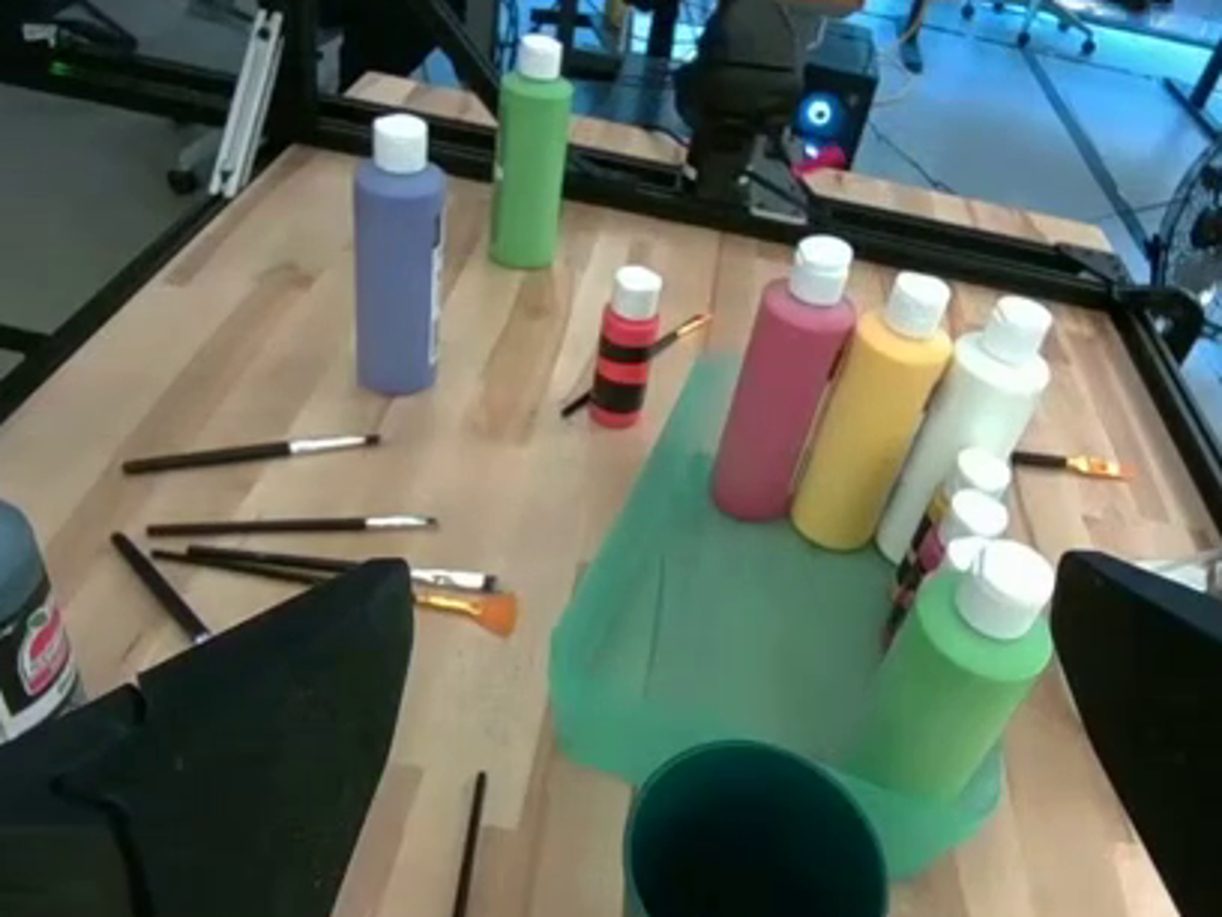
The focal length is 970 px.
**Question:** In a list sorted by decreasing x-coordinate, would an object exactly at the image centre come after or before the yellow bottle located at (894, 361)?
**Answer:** After.

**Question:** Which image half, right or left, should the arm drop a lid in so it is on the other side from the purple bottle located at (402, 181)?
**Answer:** Right.

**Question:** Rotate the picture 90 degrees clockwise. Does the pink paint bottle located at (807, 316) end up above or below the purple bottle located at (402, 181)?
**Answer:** Below.

